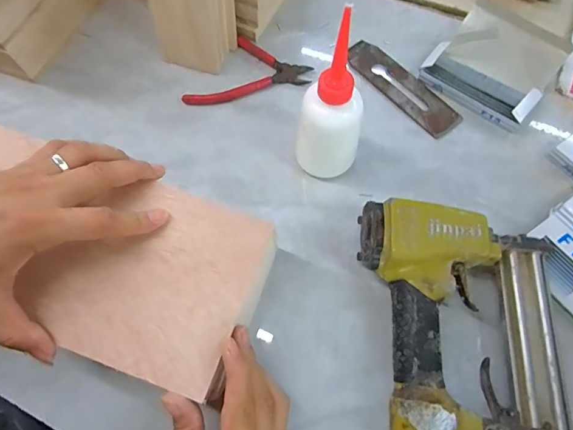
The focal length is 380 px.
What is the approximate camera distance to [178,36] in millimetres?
446

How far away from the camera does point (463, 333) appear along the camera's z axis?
340mm

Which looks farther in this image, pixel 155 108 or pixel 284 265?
pixel 155 108

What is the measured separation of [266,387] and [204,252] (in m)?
0.109

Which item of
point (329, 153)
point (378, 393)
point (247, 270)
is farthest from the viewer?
point (329, 153)

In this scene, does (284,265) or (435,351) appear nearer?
(435,351)

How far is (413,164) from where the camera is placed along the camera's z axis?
0.411 meters

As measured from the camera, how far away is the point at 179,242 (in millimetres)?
297

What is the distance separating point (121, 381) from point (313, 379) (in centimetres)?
16.8

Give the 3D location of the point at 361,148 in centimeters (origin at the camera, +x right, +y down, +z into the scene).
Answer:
(8.2, -7.3, 41.3)

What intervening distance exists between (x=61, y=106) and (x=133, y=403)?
34.4 cm

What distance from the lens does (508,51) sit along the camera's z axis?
1.460 feet

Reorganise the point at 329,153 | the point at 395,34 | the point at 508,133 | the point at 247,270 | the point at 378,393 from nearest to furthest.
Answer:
1. the point at 247,270
2. the point at 378,393
3. the point at 329,153
4. the point at 508,133
5. the point at 395,34

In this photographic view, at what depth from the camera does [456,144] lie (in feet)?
1.371

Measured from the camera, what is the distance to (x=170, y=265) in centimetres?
29.1

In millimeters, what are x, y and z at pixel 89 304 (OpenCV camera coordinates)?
(-144, 65, 281)

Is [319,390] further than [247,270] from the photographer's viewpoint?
Yes

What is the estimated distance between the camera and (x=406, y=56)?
0.464 metres

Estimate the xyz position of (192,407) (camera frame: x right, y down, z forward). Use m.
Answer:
(-0.063, 0.129, 0.257)

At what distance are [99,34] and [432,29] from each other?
0.427 meters

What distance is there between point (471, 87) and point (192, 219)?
35.5 cm

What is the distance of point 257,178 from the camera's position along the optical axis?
41.0 centimetres

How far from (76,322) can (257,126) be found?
0.265 meters
